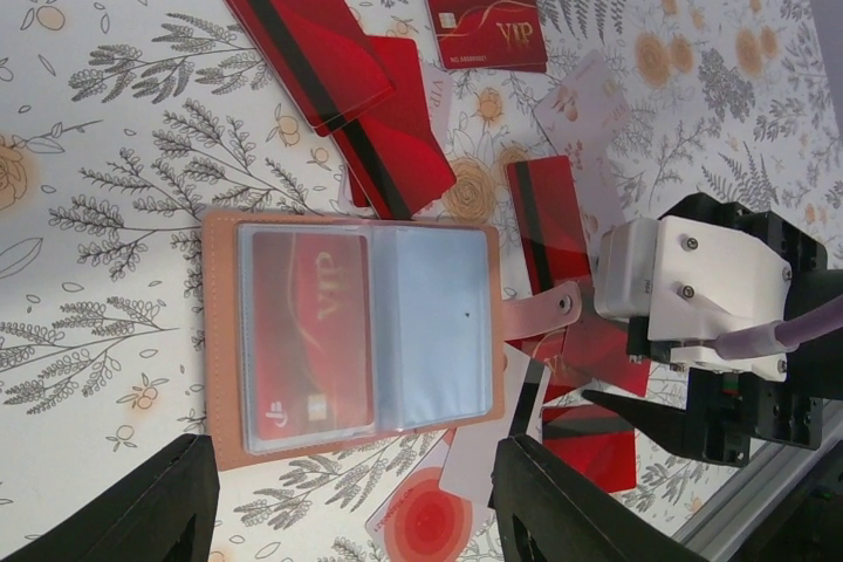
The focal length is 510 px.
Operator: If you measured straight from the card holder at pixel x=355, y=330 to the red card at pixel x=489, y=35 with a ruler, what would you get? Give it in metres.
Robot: about 0.194 m
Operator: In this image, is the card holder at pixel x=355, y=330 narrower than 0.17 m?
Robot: yep
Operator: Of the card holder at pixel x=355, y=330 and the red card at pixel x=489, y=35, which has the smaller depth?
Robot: the card holder
